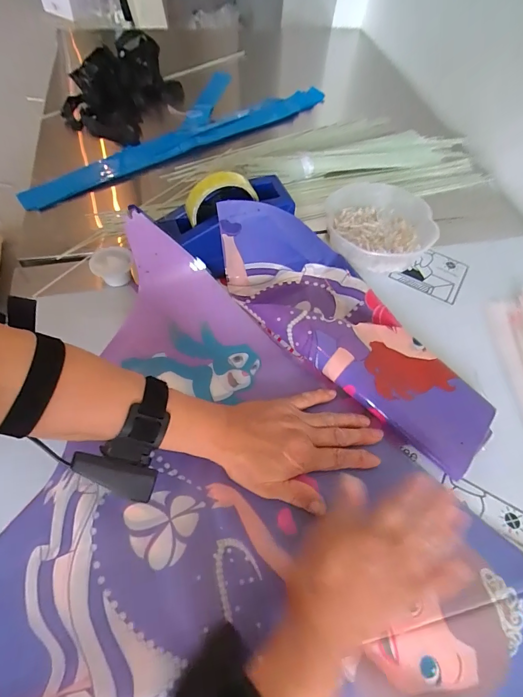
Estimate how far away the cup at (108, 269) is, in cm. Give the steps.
Edge pixels: (88, 265), (132, 265)
Physical size ~ 5.8 cm
Apparent size = 132 - 88 = 44 px
Focal length ~ 370 px
Depth = focal length * physical size / apparent size = 370 * 5.8 / 44 = 48.8 cm
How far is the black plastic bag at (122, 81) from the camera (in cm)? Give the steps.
Edge pixels: (66, 126), (158, 44)
Physical size ~ 23.0 cm
Apparent size = sqrt((158 - 66)**2 + (126 - 44)**2) = 123 px
Depth = focal length * physical size / apparent size = 370 * 23.0 / 123 = 69.2 cm
